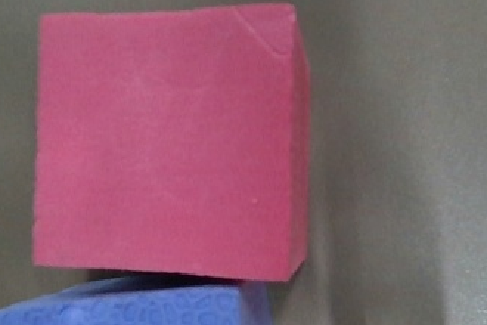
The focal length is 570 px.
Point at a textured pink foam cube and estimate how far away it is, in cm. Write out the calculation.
Pixel: (173, 113)
Opposite edges: (169, 271), (177, 13)
Size in the image = √((177 − 169)² + (271 − 13)²) = 258 px
True size ≈ 5.6 cm
Depth = focal length × true size / size in the image = 570 × 5.6 / 258 = 12.4 cm
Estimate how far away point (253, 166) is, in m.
0.12
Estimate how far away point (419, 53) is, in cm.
17.4
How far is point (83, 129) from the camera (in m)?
0.13
